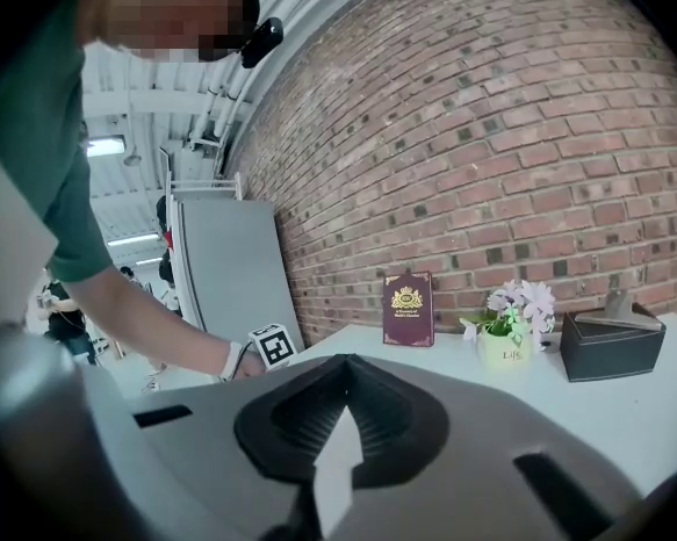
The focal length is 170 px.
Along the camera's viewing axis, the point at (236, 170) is 161 cm out.
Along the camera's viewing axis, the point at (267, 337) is 30 cm out.
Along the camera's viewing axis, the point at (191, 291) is 67 cm out.
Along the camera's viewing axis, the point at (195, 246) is 70 cm out.
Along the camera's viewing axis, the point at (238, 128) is 146 cm out.
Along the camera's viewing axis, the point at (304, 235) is 93 cm out.
